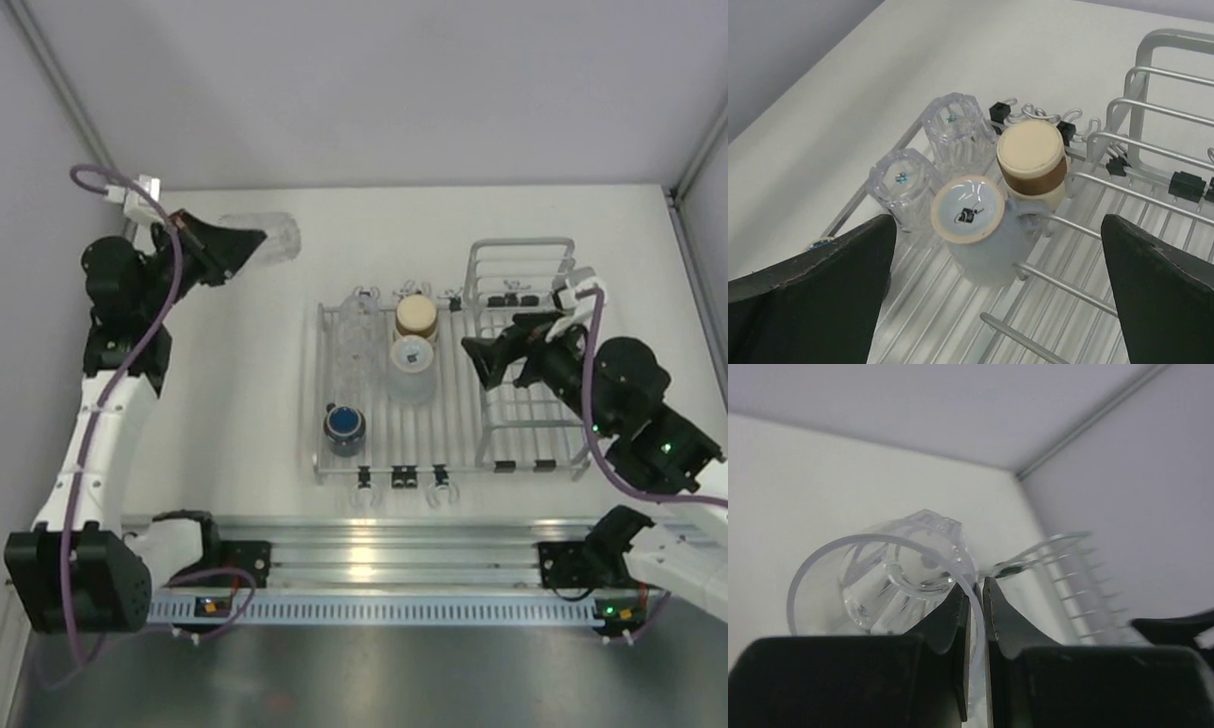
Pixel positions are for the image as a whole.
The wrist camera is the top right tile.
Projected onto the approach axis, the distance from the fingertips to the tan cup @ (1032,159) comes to 14.9 cm.
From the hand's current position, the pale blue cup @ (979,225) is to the left.
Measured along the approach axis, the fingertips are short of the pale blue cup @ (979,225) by 8.5 cm.
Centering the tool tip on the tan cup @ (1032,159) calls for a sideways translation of 2.7 cm to the right.
